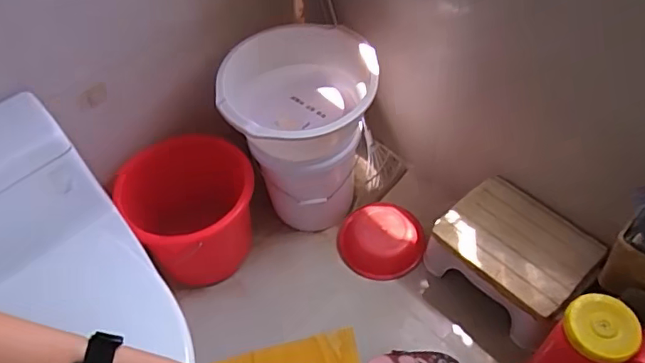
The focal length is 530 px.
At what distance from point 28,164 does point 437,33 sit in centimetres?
113.6

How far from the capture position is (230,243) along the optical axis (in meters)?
1.603

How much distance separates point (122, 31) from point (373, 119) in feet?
3.027

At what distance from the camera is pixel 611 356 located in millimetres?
938

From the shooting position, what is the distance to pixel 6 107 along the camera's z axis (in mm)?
1072

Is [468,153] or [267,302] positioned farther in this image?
[468,153]

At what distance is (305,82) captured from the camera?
1466 millimetres

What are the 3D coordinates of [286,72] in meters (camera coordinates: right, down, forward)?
(-0.099, -0.299, 1.470)

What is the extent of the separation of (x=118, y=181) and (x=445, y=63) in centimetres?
104.0

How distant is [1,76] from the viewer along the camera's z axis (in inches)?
45.91

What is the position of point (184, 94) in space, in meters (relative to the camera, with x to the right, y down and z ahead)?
(-0.368, -0.233, 1.427)

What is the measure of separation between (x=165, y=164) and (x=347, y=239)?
0.571 m

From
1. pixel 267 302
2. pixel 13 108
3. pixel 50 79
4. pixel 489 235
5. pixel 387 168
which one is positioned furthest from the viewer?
pixel 387 168

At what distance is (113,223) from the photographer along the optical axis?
1177mm

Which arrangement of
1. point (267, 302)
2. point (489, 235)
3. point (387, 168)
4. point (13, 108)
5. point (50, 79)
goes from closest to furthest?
point (13, 108) → point (50, 79) → point (489, 235) → point (267, 302) → point (387, 168)

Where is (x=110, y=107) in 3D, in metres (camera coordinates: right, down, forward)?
(-0.536, -0.186, 1.352)

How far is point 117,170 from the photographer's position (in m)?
1.529

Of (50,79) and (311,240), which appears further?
(311,240)

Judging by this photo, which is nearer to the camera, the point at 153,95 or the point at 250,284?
the point at 153,95

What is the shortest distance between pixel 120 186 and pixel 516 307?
1.130 meters

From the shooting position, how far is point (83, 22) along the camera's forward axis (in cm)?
118.8

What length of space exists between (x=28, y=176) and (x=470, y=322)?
44.34 inches

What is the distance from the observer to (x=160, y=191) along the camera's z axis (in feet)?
5.051
